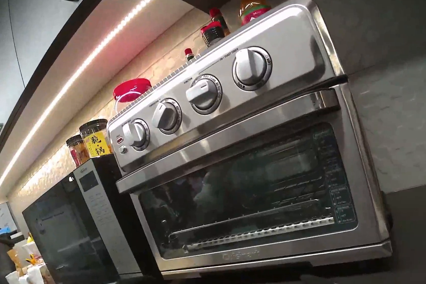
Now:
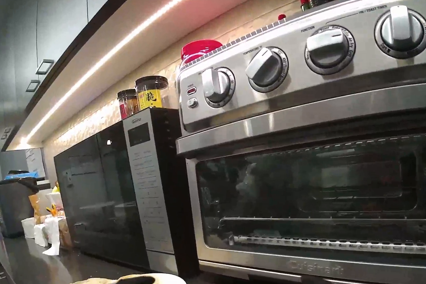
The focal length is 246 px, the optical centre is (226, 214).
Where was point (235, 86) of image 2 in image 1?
[149, 132]
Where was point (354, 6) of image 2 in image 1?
[216, 55]
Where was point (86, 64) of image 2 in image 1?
[32, 120]
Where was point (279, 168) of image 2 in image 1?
[197, 187]
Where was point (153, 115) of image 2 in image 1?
[96, 163]
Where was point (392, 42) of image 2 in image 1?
[242, 81]
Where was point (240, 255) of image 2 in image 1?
[190, 259]
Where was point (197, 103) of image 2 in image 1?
[126, 149]
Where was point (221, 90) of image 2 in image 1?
[140, 138]
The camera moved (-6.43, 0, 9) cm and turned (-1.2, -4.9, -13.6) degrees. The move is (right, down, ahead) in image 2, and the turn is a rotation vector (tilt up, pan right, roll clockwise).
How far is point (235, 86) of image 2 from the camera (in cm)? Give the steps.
Match in image 1: (149, 132)
Lens distortion: small
Corrected for the turn = (149, 132) rotated by (1.2, 4.9, 13.6) degrees = (192, 115)
Parallax in x = 192 - 235 = -43 px
Pixels from centre = 192 - 226 = -34 px
Depth = (focal length · move right - pixels from centre · move ahead) / parallax = (246 · (-6.43) - (-34) · 9) / (-43) = (-1581.78 - (-306)) / (-43) = -1275.78 / (-43) = 29.7 cm
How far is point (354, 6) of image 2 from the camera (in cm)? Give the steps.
Match in image 1: (216, 55)
Lens distortion: too large to triangulate
Depth by eye ≈ 20.2 cm
